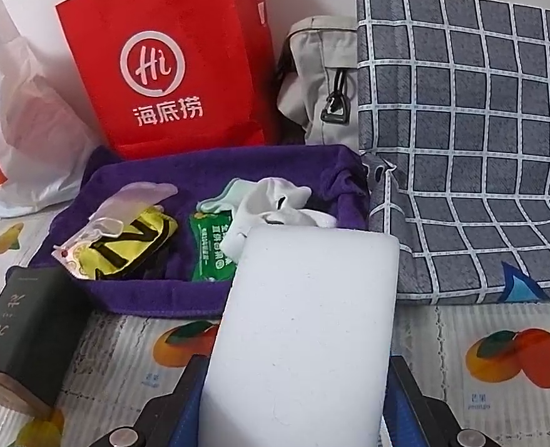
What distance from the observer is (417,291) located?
27.1 cm

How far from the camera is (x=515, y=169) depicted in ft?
1.103

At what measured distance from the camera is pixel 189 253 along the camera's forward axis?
0.374 metres

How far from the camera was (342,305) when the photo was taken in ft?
0.328

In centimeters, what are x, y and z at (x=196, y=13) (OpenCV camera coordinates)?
(-8.7, -22.9, 36.8)

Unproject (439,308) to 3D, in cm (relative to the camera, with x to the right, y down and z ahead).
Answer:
(13.1, 6.6, 28.2)

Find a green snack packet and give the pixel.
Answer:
(212, 247)

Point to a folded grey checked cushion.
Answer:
[478, 122]

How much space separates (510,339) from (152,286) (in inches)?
11.40

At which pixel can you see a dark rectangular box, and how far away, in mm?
(21, 335), 252 mm

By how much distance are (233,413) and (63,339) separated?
26.8 centimetres

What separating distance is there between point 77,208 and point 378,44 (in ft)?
1.259

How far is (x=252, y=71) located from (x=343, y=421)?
402mm

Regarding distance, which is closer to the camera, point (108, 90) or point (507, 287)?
point (507, 287)

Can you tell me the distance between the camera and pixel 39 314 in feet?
0.887

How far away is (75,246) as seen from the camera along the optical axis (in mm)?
397

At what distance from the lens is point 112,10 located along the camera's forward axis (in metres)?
0.371

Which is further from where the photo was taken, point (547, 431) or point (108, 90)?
point (108, 90)

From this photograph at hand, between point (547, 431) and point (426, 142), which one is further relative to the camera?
point (426, 142)

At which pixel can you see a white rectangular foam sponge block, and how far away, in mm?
(303, 372), 92 mm

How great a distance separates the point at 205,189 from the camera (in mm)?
452
